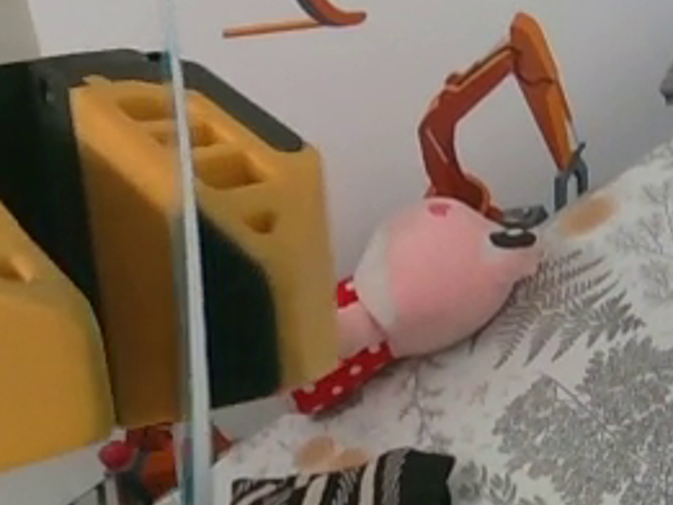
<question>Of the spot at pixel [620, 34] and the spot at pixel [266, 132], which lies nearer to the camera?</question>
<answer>Closer: the spot at pixel [266, 132]</answer>
